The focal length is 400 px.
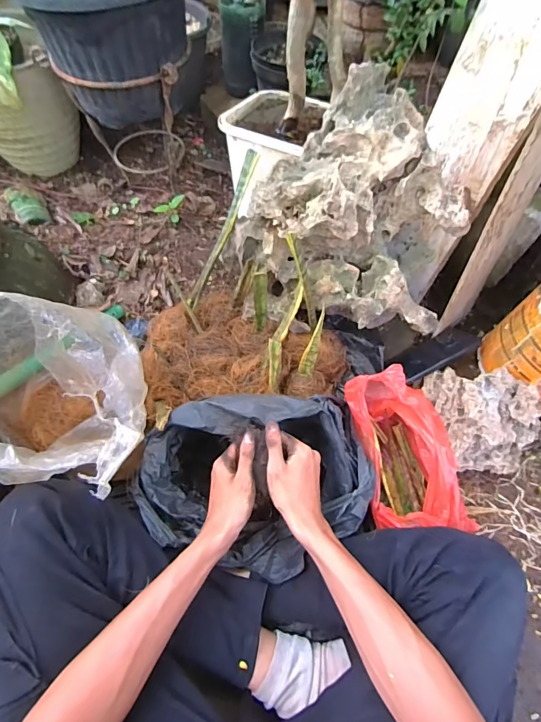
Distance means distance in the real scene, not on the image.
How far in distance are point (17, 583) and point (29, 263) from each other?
0.51 metres

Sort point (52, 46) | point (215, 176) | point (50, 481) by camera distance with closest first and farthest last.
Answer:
point (50, 481) < point (52, 46) < point (215, 176)

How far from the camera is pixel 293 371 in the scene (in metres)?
0.67

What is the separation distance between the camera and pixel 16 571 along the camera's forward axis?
419 mm

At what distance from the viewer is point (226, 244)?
0.71m

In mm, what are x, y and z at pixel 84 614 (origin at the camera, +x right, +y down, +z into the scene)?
(-200, 272, 423)

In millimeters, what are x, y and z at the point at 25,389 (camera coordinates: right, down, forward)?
(-407, 47, 662)

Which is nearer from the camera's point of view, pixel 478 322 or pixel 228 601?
pixel 228 601

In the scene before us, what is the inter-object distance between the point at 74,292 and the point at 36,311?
0.38 m

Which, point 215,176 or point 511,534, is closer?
point 511,534

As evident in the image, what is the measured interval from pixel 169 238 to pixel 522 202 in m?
0.65

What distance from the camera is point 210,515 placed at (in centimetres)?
49.7

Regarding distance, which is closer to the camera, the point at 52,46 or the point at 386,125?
the point at 386,125

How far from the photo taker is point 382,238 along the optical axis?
625 millimetres

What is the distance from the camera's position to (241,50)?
3.173 feet

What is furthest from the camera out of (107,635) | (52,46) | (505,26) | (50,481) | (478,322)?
(478,322)

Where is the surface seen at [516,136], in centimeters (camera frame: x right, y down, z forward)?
(33.5, -30.6, 55.3)

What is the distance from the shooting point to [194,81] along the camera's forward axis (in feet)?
3.47

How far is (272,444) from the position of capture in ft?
1.66

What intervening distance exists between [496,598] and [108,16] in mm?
918

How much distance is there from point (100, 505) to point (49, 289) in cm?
42.0

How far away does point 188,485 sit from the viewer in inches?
25.44

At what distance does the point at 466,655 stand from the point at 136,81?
92.6 cm
